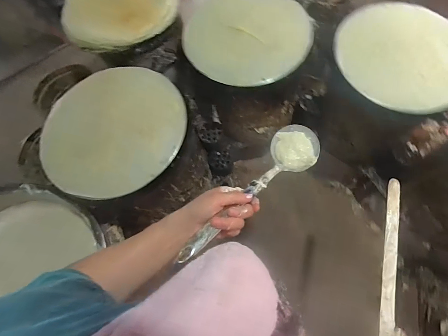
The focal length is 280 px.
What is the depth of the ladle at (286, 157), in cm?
46.6
